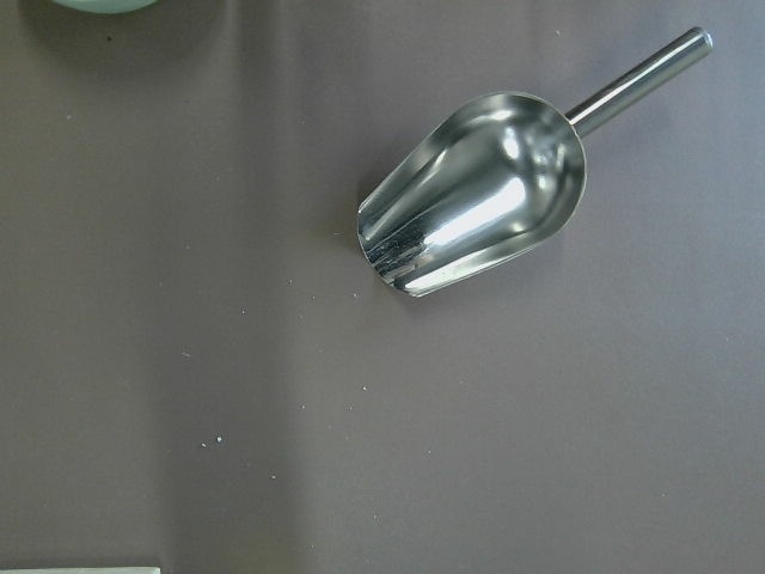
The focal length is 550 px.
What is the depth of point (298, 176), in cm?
37.0
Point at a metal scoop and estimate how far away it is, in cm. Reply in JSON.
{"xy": [478, 197], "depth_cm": 35.0}
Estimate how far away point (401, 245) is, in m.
0.357
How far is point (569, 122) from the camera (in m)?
0.330
